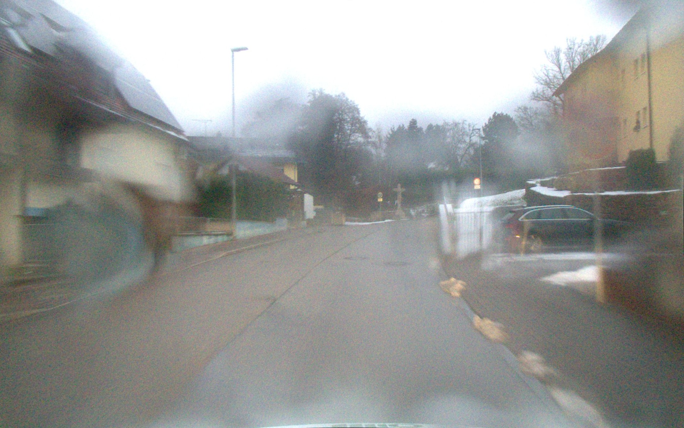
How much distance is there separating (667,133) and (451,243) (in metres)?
13.7

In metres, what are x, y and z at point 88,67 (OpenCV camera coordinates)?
(-8.46, -4.45, 18.79)

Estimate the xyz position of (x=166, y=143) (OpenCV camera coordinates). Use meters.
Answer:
(-7.63, -2.69, 24.25)

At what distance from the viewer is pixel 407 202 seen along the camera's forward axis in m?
67.1

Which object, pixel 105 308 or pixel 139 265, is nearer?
pixel 105 308

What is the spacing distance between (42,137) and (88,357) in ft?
40.7

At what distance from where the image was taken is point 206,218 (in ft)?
83.2

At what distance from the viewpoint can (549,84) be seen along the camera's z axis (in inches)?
365

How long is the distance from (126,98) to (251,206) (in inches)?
330

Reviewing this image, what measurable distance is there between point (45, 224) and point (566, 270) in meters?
11.8

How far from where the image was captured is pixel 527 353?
6186 millimetres

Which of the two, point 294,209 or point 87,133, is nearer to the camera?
point 87,133

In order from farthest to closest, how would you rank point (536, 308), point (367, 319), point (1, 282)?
point (1, 282) > point (536, 308) > point (367, 319)

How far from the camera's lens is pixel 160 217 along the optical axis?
22.2m

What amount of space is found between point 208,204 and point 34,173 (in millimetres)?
11888

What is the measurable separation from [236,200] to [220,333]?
18.4m

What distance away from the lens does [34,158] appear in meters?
13.2

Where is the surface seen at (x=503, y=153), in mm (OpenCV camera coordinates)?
(14191, -4989, 52472)

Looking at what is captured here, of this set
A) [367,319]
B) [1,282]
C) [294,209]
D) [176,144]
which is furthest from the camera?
[294,209]

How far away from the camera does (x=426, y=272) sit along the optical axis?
13835mm

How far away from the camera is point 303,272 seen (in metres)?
13.8

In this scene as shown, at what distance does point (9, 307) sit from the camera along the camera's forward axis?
8600mm

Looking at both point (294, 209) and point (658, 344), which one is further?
point (294, 209)
